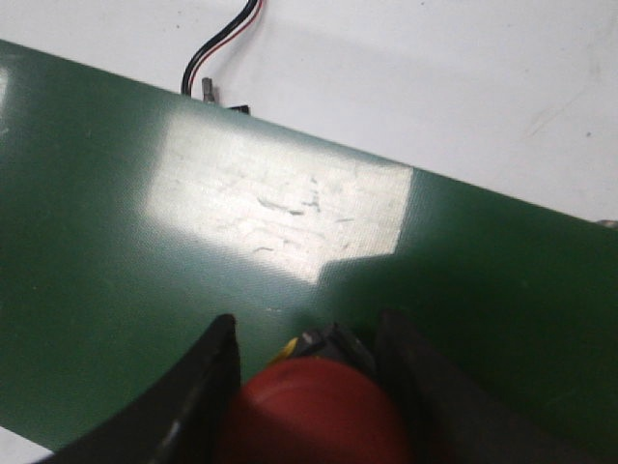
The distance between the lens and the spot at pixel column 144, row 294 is 0.188 m.
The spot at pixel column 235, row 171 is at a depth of 0.188 m.
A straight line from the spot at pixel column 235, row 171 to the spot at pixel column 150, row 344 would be 0.075 m long.
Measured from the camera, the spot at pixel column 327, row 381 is 0.091 m away.
